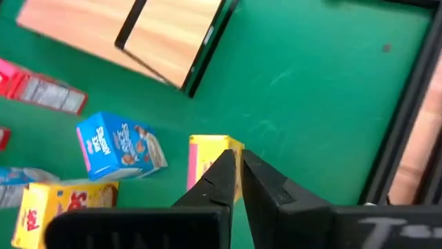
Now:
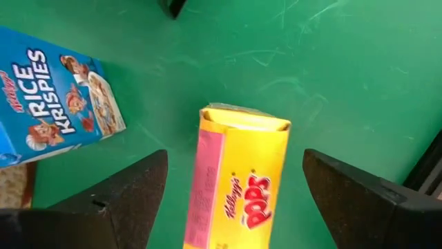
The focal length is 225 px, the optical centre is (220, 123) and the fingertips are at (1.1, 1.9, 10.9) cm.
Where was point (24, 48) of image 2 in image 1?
[120, 122]
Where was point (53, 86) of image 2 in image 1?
[131, 139]
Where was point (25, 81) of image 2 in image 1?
[120, 136]
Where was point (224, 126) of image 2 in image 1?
[198, 141]
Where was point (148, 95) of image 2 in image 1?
[180, 143]
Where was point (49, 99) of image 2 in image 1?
[129, 145]
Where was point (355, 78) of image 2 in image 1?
[307, 115]
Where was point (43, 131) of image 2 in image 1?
[127, 158]
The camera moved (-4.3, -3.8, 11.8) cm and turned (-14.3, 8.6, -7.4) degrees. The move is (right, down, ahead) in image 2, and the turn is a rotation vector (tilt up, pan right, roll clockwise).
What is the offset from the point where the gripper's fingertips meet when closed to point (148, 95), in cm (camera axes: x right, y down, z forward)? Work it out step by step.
Same point in image 1: (180, 143)
Lens distortion: small, but the shift is too small to rely on once the turn is undone
Depth by eye ≈ 21.8 cm
Right of the camera = (x − centre x) × depth ÷ focal length = (148 − 220) × 21.8 ÷ 225 = -7.0 cm
Down from the camera = (y − centre y) × depth ÷ focal length = (95 − 123) × 21.8 ÷ 225 = -2.7 cm
Offset = (right, down, depth) − fingertips = (-7.0, -2.7, 21.8) − (1.1, 1.9, 10.9) = (-8.1, -4.6, 10.9) cm
If I closed now, would that point be between the fingertips? no
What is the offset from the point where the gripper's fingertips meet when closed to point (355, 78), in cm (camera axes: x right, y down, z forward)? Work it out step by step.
Same point in image 1: (307, 115)
Lens distortion: small
Corrected for the turn = (307, 115) rotated by (14.3, -8.6, 7.4) degrees = (276, 68)
Disparity in x = 276 − 355 = -79 px
Pixels from centre = 276 − 220 = 56 px
Depth = (focal length × move right − pixels from centre × move ahead) ÷ disparity = (225 × (-4.3) − 56 × 11.8) ÷ (-79) = (-967.5 − 660.8) ÷ (-79) = -1628.3 ÷ (-79) = 20.6 cm
Right of the camera ≈ 12.5 cm
Down from the camera ≈ -4.2 cm
Offset = (right, down, depth) − fingertips = (12.5, -4.2, 20.6) − (1.1, 1.9, 10.9) = (11.4, -6.1, 9.7) cm
If I closed now, would that point be between the fingertips? no
